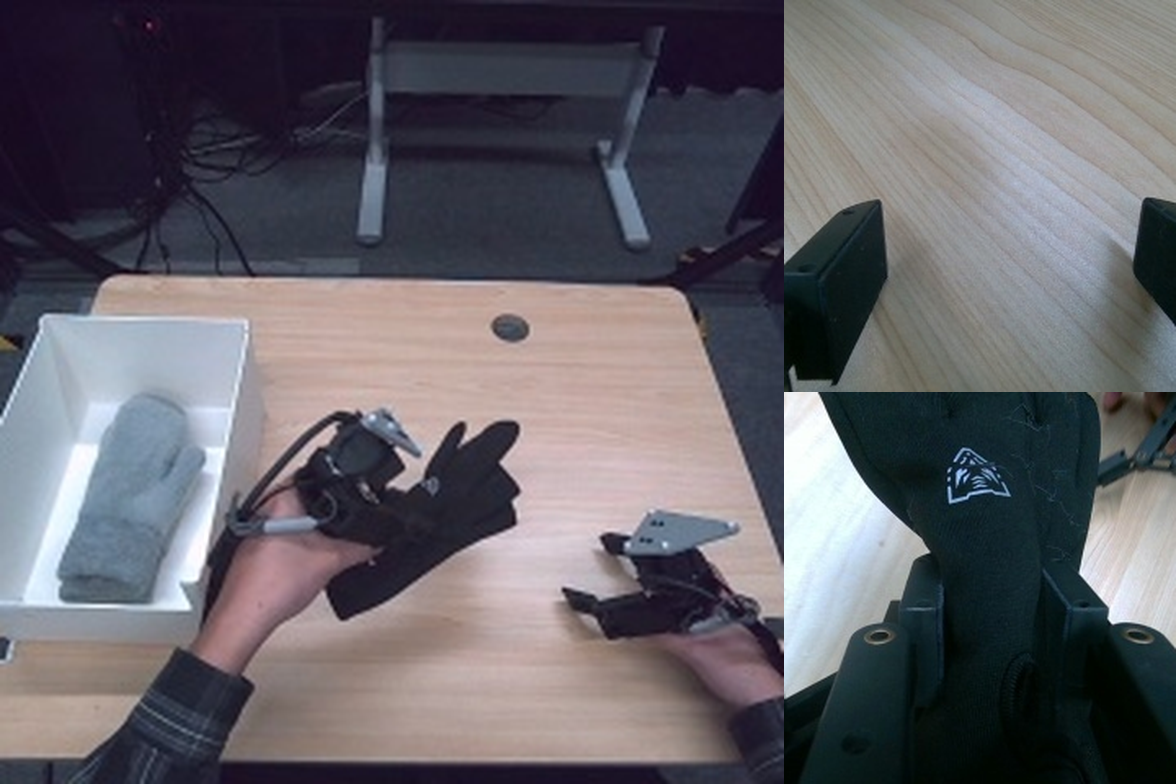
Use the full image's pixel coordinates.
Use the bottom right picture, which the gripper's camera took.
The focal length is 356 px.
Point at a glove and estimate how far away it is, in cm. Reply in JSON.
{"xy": [985, 540], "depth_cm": 9.2}
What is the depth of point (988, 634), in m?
0.087
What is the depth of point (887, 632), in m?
0.077
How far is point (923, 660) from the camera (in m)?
0.084
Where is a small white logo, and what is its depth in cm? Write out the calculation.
Location: (975, 476)
Edges: (946, 478), (1002, 469)
Apparent span = sqrt((1002 - 946)**2 + (478 - 469)**2) = 57 px
Actual span ~ 1.6 cm
Depth = focal length * actual span / apparent span = 356 * 1.6 / 57 = 10.0 cm
